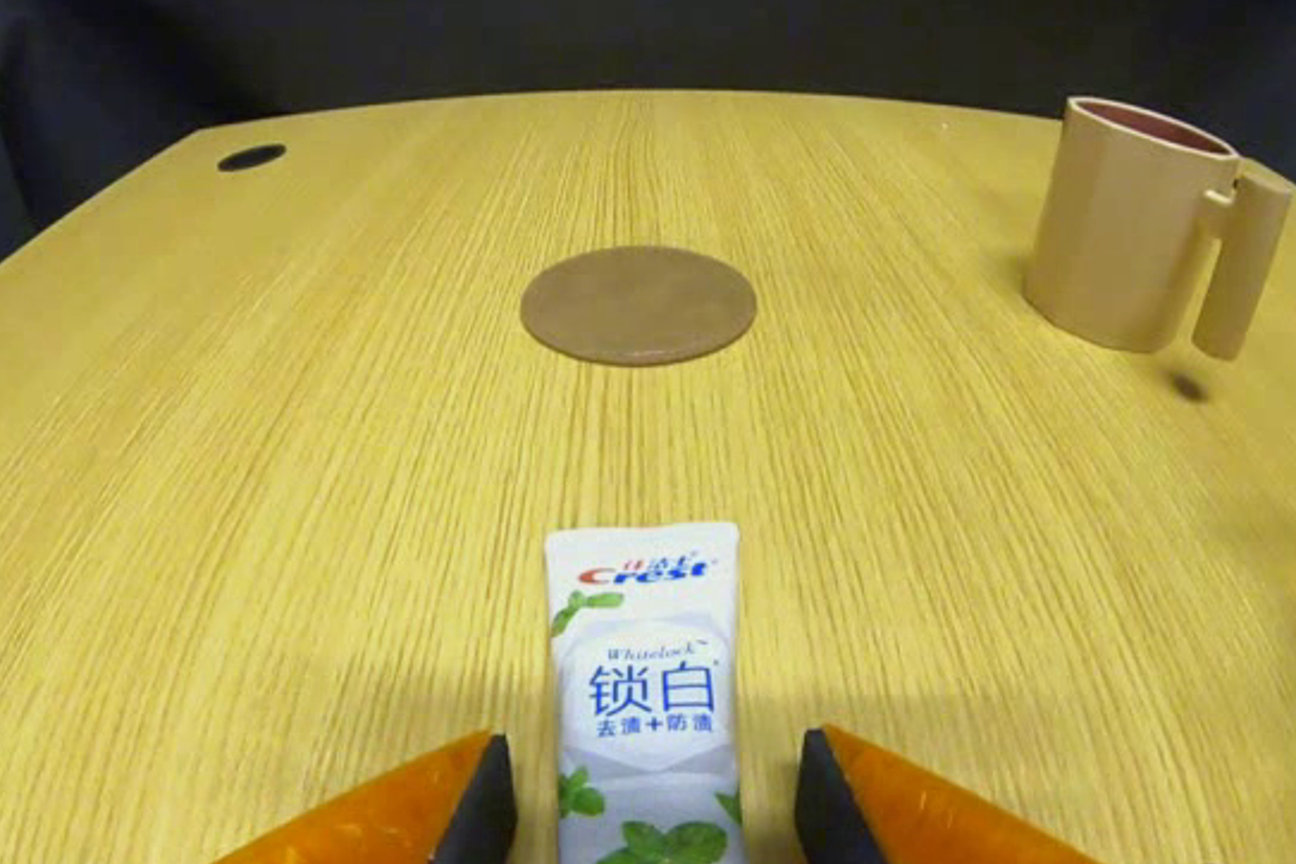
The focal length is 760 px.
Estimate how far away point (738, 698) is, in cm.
16.2
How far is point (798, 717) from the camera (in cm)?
15.8
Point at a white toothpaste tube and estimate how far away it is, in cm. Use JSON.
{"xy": [648, 810], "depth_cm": 13.0}
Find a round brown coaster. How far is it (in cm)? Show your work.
Location: (638, 304)
Endpoints: (521, 305), (757, 305)
Size in pixels = 757 - 521 = 236 px
Real size ≈ 9.3 cm
Distance = focal length · real size / size in pixels = 760 · 9.3 / 236 = 29.9 cm
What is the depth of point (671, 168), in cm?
42.5
